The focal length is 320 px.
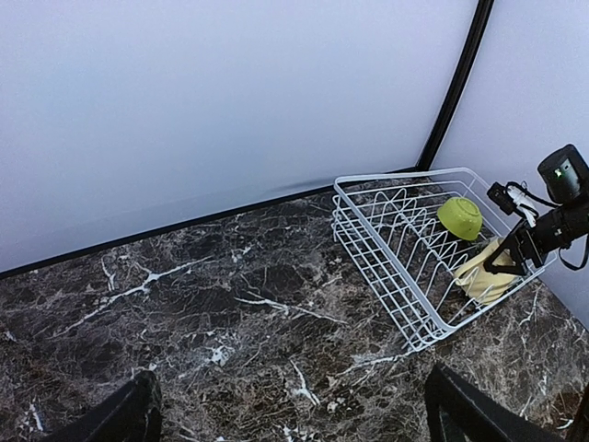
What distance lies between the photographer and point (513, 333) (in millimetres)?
462

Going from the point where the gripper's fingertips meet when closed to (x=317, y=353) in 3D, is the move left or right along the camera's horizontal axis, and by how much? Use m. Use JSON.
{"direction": "right", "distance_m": 0.040}

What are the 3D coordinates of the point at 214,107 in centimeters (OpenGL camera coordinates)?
(-11.3, 17.9, -46.3)

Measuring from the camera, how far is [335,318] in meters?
0.45

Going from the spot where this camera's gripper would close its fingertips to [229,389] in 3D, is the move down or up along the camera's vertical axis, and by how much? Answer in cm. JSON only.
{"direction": "down", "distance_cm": 15.1}

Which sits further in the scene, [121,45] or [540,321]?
[540,321]

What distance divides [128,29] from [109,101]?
0.10 meters

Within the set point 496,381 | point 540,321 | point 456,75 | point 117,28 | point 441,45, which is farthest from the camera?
point 456,75

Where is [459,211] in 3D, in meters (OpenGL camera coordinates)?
(0.367, 0.023, -0.604)

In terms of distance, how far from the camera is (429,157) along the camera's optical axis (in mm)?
878

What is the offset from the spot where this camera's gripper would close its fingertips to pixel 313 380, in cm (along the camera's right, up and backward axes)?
(3.2, -15.1, -28.2)

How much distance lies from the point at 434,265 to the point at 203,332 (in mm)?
438

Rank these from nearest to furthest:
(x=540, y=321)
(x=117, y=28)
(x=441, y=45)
(x=117, y=28), (x=540, y=321), (x=441, y=45)

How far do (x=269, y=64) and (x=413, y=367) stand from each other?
51.2cm

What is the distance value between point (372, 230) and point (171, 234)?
0.33m

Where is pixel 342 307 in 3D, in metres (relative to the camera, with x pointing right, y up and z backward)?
(0.086, -0.130, -0.469)

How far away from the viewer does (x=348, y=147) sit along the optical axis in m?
0.69

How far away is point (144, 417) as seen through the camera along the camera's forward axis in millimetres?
78

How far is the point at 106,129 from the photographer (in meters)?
0.39

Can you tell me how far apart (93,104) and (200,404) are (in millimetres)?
411

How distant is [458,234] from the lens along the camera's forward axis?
1.986 feet

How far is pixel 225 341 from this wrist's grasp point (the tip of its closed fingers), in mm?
334

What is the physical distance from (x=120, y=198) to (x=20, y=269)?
0.735 ft

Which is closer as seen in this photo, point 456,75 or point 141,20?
point 141,20

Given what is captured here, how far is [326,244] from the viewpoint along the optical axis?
0.57 metres

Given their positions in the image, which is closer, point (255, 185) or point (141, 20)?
point (141, 20)

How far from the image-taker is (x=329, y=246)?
563 mm
